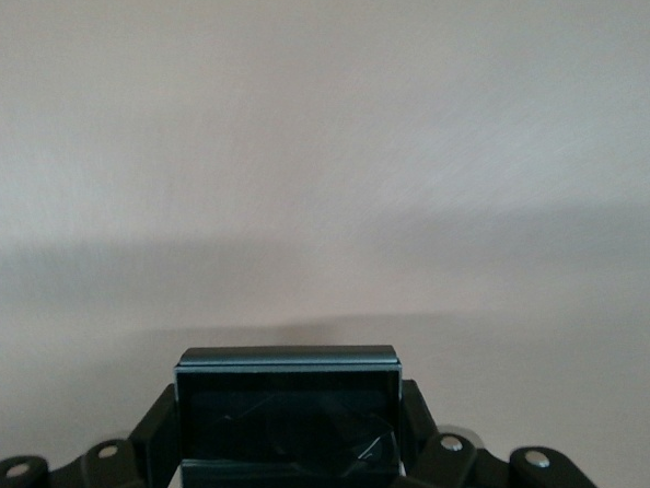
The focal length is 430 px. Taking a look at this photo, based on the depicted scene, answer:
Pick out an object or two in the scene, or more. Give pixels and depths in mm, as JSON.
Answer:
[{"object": "black glossy phone", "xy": [286, 393], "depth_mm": 130}]

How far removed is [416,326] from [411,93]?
0.373 ft

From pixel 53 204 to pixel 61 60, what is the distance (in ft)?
0.22

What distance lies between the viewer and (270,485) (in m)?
0.13

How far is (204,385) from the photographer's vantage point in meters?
0.13

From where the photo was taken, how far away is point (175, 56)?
197 mm

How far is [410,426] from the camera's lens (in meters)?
0.12

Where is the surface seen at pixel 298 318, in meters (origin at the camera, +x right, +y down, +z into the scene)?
(-0.013, 0.037, 0.208)

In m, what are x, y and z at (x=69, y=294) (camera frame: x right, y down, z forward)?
(-0.124, 0.025, 0.202)

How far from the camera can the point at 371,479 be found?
5.05 inches

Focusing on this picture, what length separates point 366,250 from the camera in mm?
207

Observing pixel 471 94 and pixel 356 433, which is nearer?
pixel 356 433

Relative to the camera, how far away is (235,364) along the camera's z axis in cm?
13.0

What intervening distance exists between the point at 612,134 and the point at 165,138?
218 millimetres

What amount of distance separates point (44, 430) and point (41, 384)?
23 mm

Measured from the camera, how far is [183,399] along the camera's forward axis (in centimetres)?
13.0
